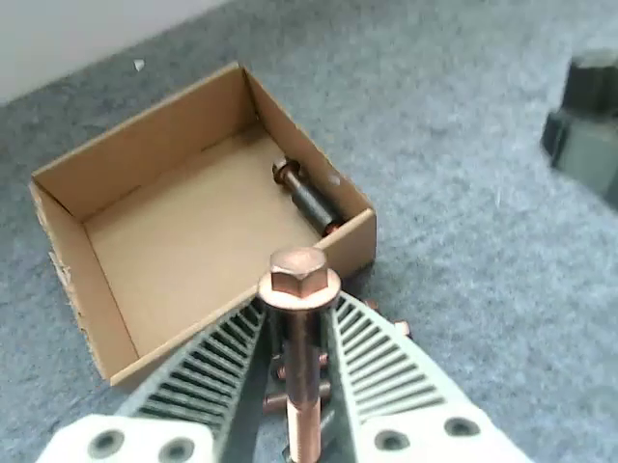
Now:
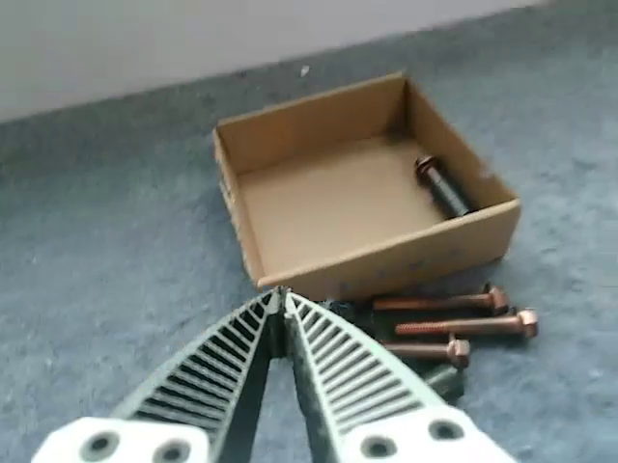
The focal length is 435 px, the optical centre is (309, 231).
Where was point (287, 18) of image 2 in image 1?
[96, 11]
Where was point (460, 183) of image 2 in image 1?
[319, 185]
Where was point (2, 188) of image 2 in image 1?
out of view
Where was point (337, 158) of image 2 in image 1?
[191, 175]
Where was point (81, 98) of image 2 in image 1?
out of view
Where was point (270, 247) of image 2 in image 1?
[135, 303]
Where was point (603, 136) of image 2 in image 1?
[452, 96]
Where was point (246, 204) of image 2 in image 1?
[99, 257]
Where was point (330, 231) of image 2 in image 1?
[198, 267]
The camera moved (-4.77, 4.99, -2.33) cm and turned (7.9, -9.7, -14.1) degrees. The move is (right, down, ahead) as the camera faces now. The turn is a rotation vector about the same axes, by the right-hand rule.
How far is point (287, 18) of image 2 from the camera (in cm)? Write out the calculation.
In image 1: (96, 11)
Lens distortion: small
Without the rotation = (96, 11) rotated by (-7.9, 9.7, 14.1) degrees = (235, 60)
Parallax in x = 235 − 287 = -52 px
Pixels from centre = 235 − 309 = -74 px
Depth = (focal length × move right − pixels from centre × move ahead) / parallax = (435 × (-4.77) − (-74) × (-2.33)) / (-52) = (-2074.95 − 172.42) / (-52) = -2247.37 / (-52) = 43.2 cm
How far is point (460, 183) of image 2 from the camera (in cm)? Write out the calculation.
In image 1: (319, 185)
Lens distortion: small
Without the rotation = (319, 185) rotated by (-7.9, 9.7, 14.1) degrees = (397, 257)
Parallax in y = 257 − 183 = 74 px
Pixels from centre = 257 − 231 = 26 px
Depth = (focal length × move down − pixels from centre × move ahead) / parallax = (435 × 4.99 − 26 × (-2.33)) / 74 = (2170.65 − (-60.58)) / 74 = 2231.23 / 74 = 30.2 cm
